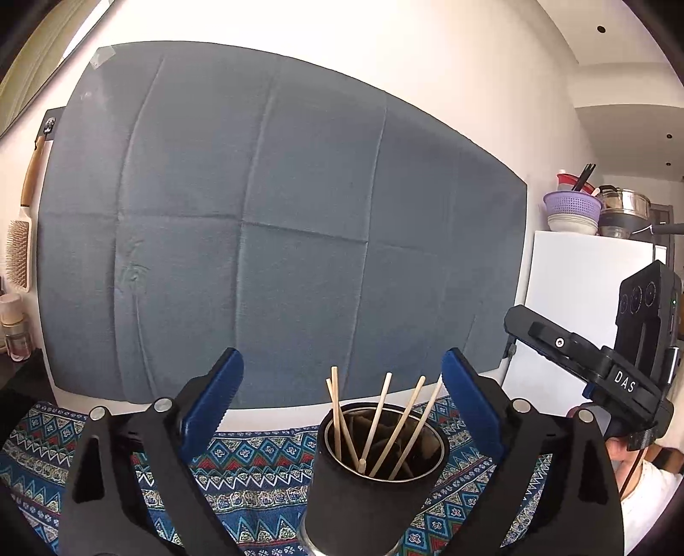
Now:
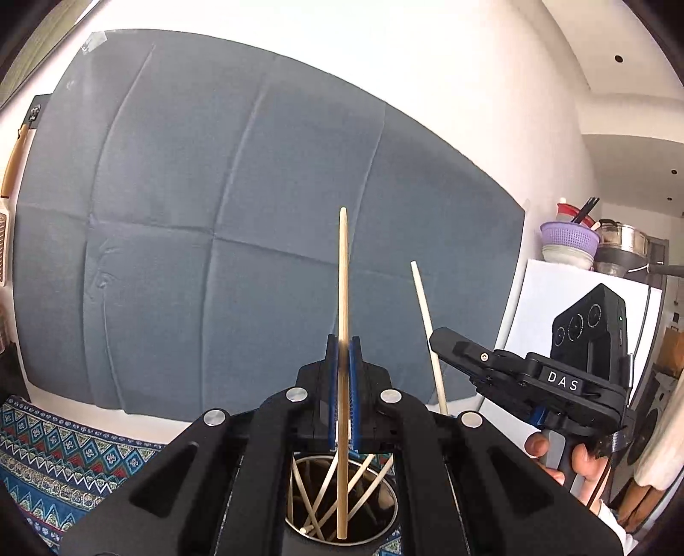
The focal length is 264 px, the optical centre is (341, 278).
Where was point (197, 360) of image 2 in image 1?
[231, 343]
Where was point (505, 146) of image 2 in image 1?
[501, 123]
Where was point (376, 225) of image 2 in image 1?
[389, 203]
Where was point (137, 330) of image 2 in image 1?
[171, 319]
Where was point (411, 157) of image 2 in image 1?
[414, 139]
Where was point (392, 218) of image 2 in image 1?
[403, 196]
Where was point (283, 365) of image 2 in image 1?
[314, 342]
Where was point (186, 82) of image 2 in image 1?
[201, 86]
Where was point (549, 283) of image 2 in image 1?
[558, 251]
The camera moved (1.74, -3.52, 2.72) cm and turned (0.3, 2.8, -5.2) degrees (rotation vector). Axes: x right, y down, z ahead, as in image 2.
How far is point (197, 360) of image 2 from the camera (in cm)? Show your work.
Match in image 1: (231, 343)
Lens distortion: too large to triangulate
Depth ≈ 32.9 cm
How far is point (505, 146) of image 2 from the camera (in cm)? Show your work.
Match in image 1: (501, 123)
Lens distortion: too large to triangulate
Depth ≈ 57.2 cm
